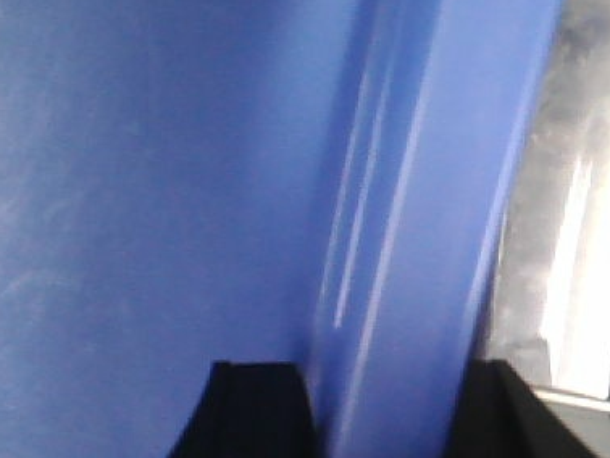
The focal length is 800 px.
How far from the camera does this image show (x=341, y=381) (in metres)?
0.105

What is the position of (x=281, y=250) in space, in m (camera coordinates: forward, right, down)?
(0.169, -0.005, 0.005)

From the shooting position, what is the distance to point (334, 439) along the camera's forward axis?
0.100 metres

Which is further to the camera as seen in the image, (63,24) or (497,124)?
(63,24)

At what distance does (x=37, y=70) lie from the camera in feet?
0.546

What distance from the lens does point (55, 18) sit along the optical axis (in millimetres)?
166

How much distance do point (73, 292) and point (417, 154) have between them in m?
0.096

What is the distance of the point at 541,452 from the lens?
8.4 cm

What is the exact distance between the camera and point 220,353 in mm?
171

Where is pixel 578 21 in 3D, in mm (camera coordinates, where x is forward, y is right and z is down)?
(222, 79, -60)

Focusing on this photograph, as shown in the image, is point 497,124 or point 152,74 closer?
point 497,124

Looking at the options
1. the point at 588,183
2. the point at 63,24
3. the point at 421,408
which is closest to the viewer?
the point at 421,408

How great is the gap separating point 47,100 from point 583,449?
0.415 ft

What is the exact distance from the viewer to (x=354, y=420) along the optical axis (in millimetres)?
99

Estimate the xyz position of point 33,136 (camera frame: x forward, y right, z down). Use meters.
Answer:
(0.167, -0.056, -0.019)

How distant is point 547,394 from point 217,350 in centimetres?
9.6

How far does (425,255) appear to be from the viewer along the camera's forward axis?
102mm

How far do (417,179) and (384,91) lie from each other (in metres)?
0.047

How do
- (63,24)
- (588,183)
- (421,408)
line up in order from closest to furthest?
(421,408) → (63,24) → (588,183)

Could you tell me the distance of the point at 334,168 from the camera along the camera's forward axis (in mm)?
165

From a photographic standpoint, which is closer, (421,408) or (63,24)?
(421,408)

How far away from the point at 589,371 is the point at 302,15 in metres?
0.124

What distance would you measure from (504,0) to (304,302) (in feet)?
0.284
